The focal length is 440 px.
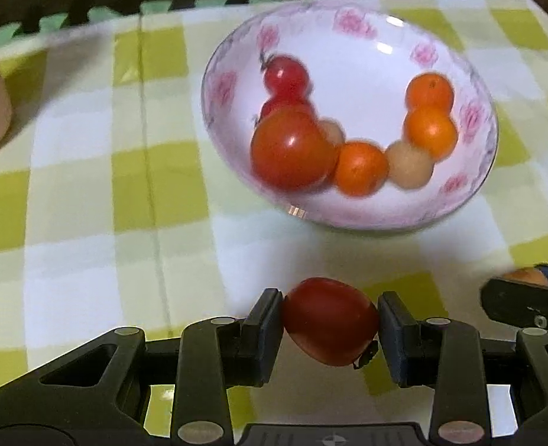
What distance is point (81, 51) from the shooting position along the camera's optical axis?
0.977ft

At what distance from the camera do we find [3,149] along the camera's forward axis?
0.832ft

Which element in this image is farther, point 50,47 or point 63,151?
point 50,47

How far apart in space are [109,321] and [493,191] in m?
0.24

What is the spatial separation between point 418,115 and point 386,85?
5.7cm

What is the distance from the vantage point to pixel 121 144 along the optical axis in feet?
0.86

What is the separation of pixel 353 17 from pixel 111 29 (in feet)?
0.61

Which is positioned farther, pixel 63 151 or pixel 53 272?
pixel 63 151

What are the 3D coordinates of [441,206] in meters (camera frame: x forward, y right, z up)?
(0.221, 0.088, 0.008)

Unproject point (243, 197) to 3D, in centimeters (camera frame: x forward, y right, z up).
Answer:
(25.1, -1.8, 1.4)

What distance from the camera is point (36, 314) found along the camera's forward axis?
207mm

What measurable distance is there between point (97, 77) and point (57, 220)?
114 millimetres

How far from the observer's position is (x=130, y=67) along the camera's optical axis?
29.2 centimetres

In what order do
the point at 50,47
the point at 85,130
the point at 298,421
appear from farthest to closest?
the point at 50,47 → the point at 85,130 → the point at 298,421

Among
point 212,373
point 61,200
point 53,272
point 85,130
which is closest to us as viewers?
point 212,373

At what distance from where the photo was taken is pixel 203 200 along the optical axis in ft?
0.81

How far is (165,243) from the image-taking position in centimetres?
23.4

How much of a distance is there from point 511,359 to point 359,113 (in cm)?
21.7

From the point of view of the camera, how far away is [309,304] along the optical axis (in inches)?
5.68

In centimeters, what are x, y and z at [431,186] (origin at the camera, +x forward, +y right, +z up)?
(24.7, 9.2, 2.1)

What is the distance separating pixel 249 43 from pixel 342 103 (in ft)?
0.24

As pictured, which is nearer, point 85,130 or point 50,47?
point 85,130

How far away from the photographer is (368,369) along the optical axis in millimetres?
210
